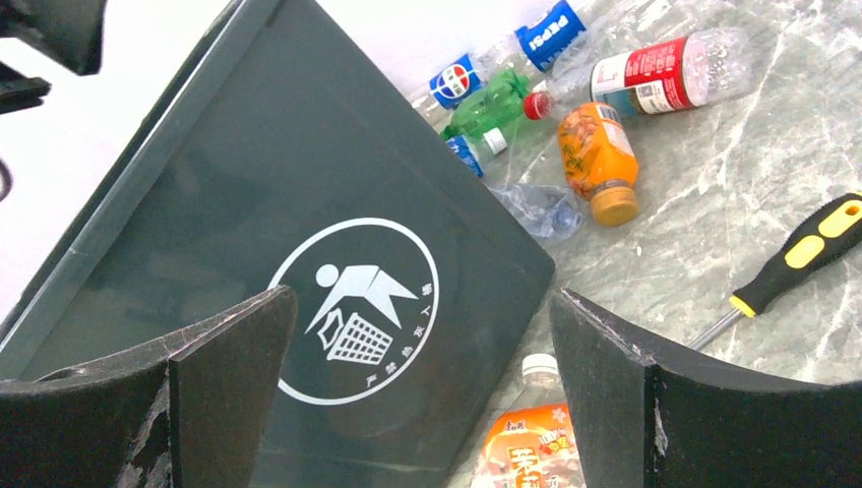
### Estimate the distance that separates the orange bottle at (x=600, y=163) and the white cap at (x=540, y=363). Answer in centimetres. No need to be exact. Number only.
19

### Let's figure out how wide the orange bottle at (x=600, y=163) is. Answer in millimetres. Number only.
64

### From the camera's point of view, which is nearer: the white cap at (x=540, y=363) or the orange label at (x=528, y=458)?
orange label

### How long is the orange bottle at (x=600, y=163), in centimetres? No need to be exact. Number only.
12

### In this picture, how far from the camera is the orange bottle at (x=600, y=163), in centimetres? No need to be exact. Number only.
40

